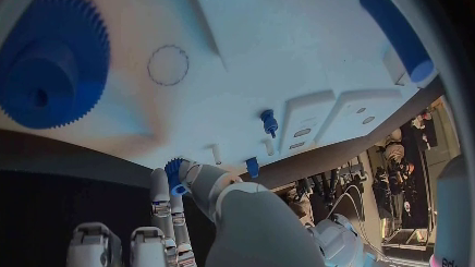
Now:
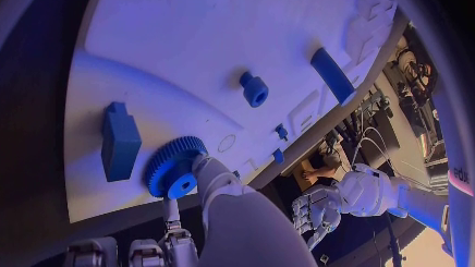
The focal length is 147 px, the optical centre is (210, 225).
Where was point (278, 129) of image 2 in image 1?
[266, 115]
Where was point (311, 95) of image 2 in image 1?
[323, 93]
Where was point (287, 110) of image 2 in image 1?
[288, 92]
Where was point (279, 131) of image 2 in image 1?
[266, 120]
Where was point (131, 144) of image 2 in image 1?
moved
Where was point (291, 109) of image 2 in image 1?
[293, 95]
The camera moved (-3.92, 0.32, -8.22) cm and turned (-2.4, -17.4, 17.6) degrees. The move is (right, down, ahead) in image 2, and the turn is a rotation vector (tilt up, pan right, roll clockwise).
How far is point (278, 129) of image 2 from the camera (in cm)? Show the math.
In image 1: (266, 115)
Lens distortion: too large to triangulate
Estimated depth: about 18.4 cm
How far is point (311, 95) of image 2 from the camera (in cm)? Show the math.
In image 1: (323, 93)
Lens distortion: too large to triangulate
Estimated depth: about 14.1 cm
